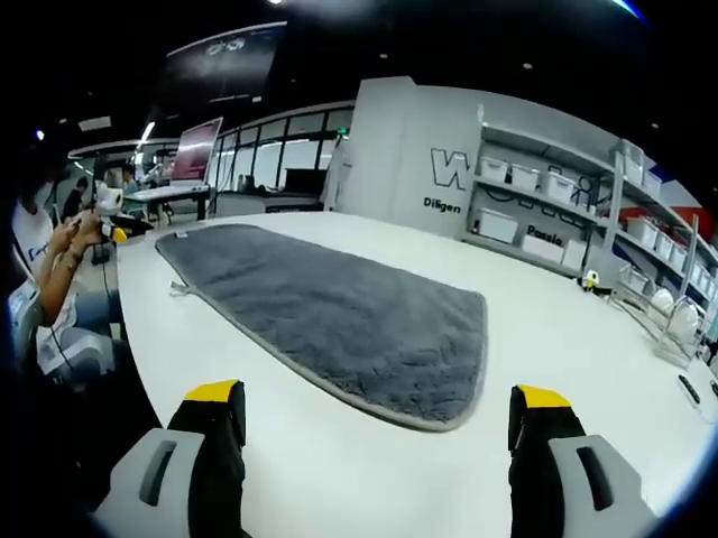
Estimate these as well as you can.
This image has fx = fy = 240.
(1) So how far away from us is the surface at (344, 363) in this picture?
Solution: Around 20 centimeters
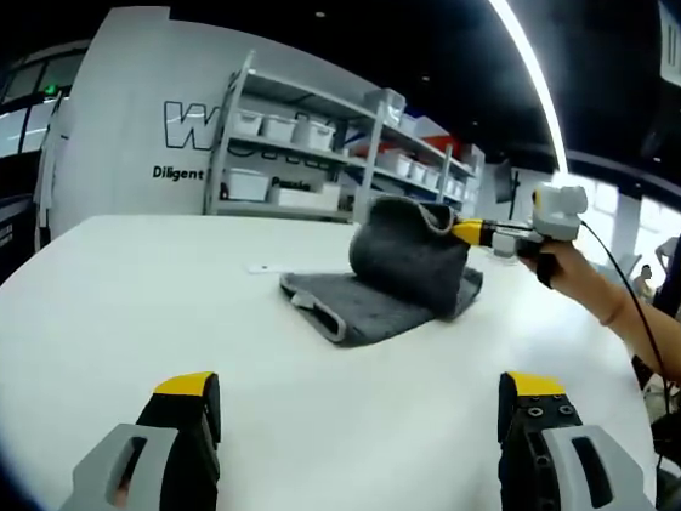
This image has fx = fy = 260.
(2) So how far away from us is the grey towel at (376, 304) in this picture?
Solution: Around 31 centimeters
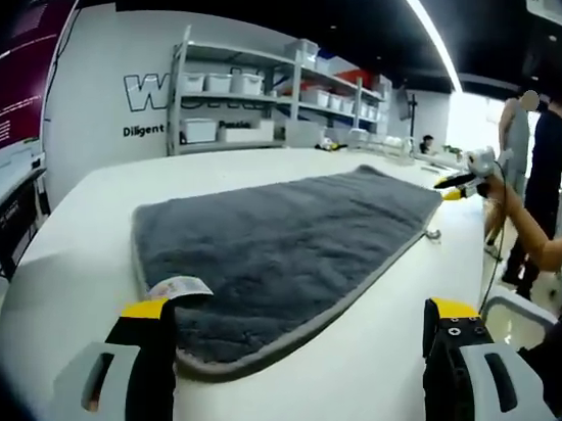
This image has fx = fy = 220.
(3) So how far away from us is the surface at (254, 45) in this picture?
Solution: Around 253 centimeters
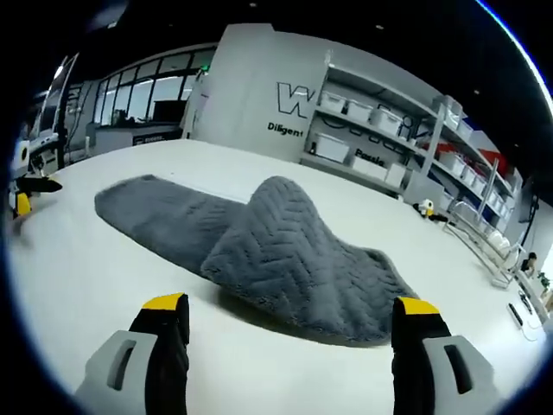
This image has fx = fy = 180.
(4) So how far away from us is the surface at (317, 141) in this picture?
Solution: Around 203 centimeters
